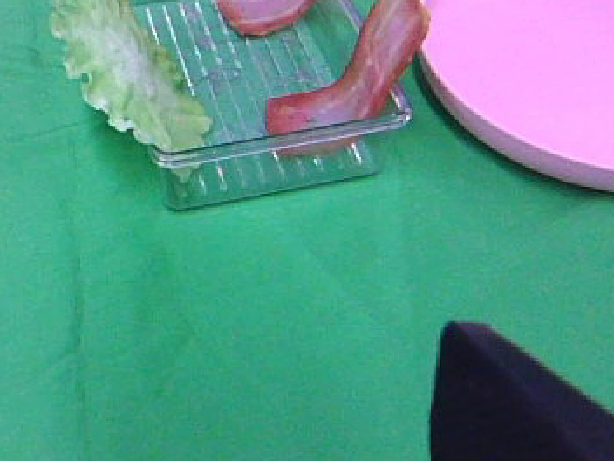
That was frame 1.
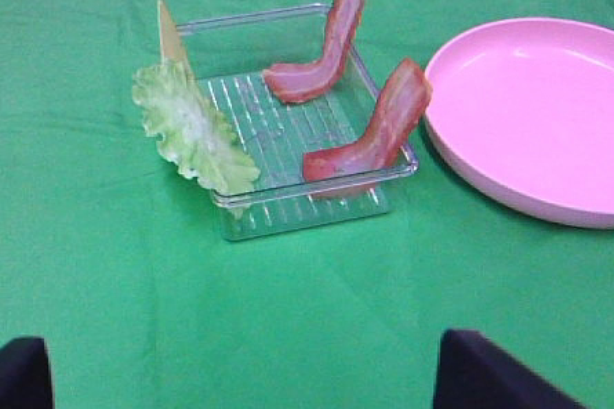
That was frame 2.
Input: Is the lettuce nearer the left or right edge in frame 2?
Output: left
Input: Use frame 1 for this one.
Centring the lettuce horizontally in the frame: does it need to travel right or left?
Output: right
